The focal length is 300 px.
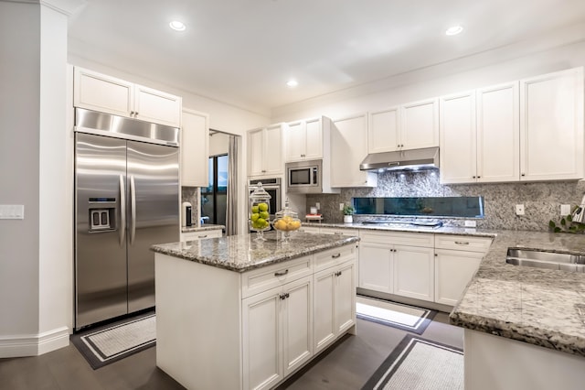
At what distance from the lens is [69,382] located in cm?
203

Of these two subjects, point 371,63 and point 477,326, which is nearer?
point 477,326

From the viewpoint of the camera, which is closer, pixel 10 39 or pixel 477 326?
pixel 477 326

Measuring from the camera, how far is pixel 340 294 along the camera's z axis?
2496mm

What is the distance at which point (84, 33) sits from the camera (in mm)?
2975

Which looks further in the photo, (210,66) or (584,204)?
(210,66)

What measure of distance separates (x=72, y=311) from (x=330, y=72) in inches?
155

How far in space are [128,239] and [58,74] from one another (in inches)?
64.1

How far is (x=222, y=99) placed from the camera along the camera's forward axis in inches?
187

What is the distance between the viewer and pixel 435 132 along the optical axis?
357 centimetres

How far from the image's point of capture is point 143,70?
3715 millimetres

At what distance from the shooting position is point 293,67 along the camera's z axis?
149 inches

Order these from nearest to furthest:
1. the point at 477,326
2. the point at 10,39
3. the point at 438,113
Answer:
the point at 477,326, the point at 10,39, the point at 438,113

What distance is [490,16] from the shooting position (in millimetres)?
2730

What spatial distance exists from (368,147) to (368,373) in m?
2.82

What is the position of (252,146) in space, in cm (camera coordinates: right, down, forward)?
(-69, -83, 512)

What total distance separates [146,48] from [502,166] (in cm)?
405

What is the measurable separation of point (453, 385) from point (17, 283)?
133 inches

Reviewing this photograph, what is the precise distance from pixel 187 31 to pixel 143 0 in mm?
511

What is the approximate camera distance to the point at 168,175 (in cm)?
345

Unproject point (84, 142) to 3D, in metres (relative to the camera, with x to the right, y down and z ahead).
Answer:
(-1.99, -0.50, 2.83)

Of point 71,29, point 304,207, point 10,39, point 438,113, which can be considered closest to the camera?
point 10,39

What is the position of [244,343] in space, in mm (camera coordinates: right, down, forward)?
(-268, 828, 1651)
